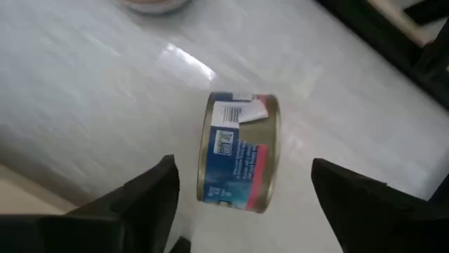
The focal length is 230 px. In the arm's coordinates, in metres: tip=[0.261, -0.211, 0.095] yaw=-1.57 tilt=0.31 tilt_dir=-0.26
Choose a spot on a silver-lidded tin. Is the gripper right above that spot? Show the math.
Silver-lidded tin: at (239, 150)
Spot straight below the gripper: (247, 163)
Offset right in the image ~ -0.004 m
Offset up in the image ~ 0.007 m
Image right, in the arm's axes = (cos(yaw), sin(yaw)) = (cos(-1.57), sin(-1.57)) = (0.001, -1.000)
Image up, in the arm's axes = (-sin(yaw), cos(yaw)) = (1.000, 0.001)
Move = offset right * image right + offset up * image up = -0.004 * (0.001, -1.000) + 0.007 * (1.000, 0.001) = (0.007, 0.004) m
Target = tip + move = (0.261, -0.211) + (0.007, 0.004) = (0.268, -0.207) m
Length of the move = sqrt(0.007**2 + 0.004**2) = 0.008 m
Lined up (within 0.02 m)? 0.008 < 0.02, so yes
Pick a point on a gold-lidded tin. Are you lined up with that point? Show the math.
Gold-lidded tin: at (257, 132)
Spot straight below the gripper: (247, 163)
Offset right in the image ~ 0.005 m
Offset up in the image ~ 0.016 m
Image right, in the arm's axes = (cos(yaw), sin(yaw)) = (cos(-1.57), sin(-1.57)) = (0.001, -1.000)
Image up, in the arm's axes = (-sin(yaw), cos(yaw)) = (1.000, 0.001)
Move = offset right * image right + offset up * image up = 0.005 * (0.001, -1.000) + 0.016 * (1.000, 0.001) = (0.016, -0.005) m
Target = tip + move = (0.261, -0.211) + (0.016, -0.005) = (0.277, -0.216) m
Length of the move = sqrt(0.016**2 + (-0.005)**2) = 0.017 m
Lined up (within 0.02 m)? 0.017 < 0.02, so yes
